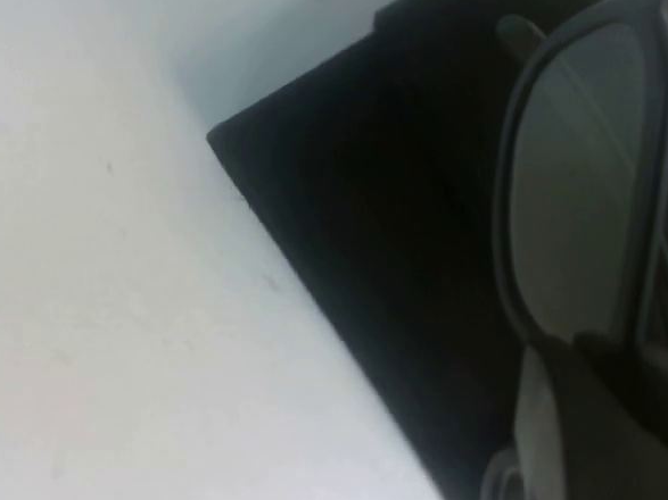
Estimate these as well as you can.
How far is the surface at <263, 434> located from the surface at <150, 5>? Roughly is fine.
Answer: Roughly 6 inches.
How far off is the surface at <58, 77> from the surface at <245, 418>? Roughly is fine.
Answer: Roughly 6 inches.
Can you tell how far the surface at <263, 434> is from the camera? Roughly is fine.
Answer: Roughly 10 inches.
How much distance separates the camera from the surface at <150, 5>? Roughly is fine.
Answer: Roughly 10 inches.
